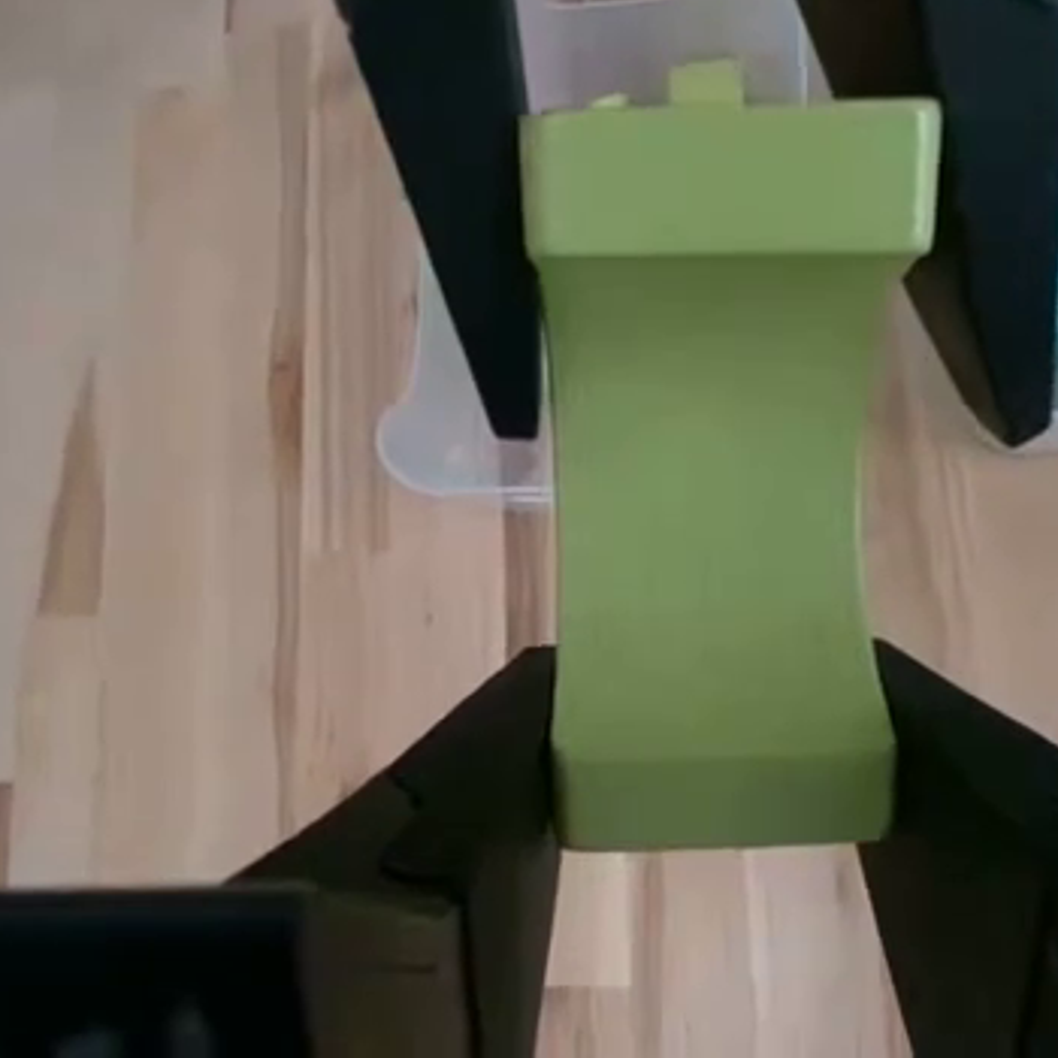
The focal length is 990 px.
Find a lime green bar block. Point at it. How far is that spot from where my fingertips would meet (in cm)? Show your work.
Where the fingertips would meet: pixel (705, 683), depth ~ 10.9 cm
Lime green bar block: pixel (726, 222), depth ~ 7.0 cm
Forward = object depth - fingertip depth = 7.0 - 10.9 = -3.9 cm
Right of the fingertips ~ -0.2 cm
Down from the fingertips ~ -4.0 cm
Straight-line distance = sqrt(forward**2 + right**2 + down**2) = sqrt((-3.9)**2 + (-0.2)**2 + (-4.0)**2) = 5.6 cm
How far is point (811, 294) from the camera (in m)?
0.075
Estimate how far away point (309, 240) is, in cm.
43.5
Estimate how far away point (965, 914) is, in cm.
7.2
